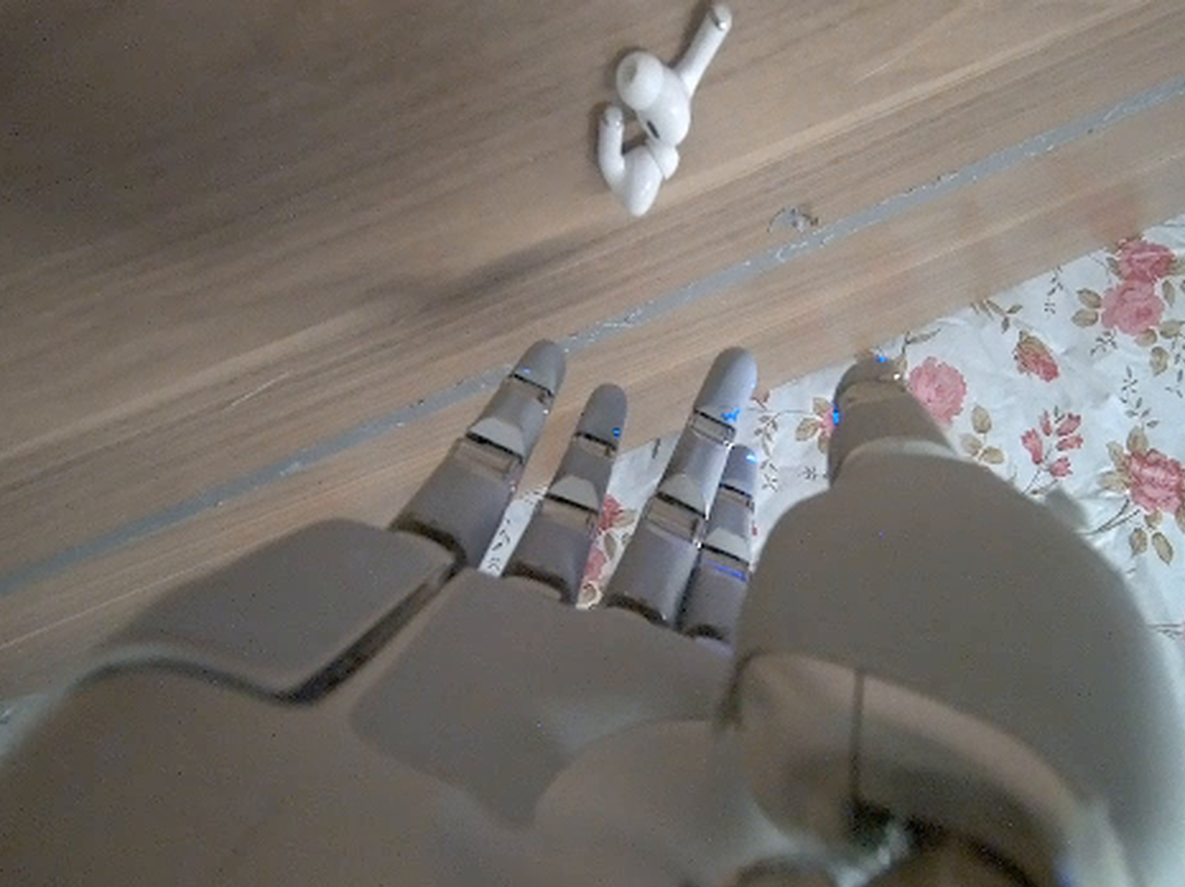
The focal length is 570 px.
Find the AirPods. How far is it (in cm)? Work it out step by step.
Position in the image: (653, 126)
Opposite edges: (614, 86), (691, 115)
Span in the image = sqrt((691 - 614)**2 + (115 - 86)**2) = 82 px
Real span ~ 2.3 cm
Depth = focal length * real span / span in the image = 570 * 2.3 / 82 = 16.0 cm
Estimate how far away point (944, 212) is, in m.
0.32
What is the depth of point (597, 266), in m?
0.23
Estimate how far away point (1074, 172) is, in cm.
34.3
